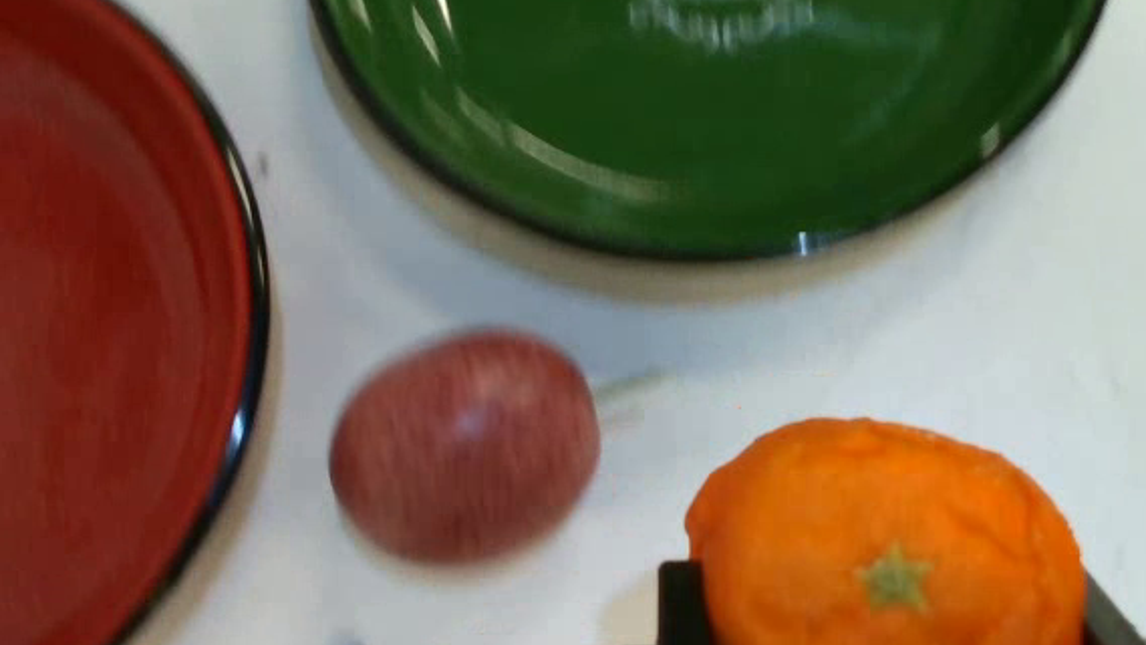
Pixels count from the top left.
Relative to the camera, the round reddish fruit at pixel (468, 444) sits at a depth of 0.28 m.
The width across the round reddish fruit at pixel (468, 444) works out to 0.06 m.
Between the red plate at pixel (131, 242) and the round reddish fruit at pixel (468, 444), the distance is 0.13 m.
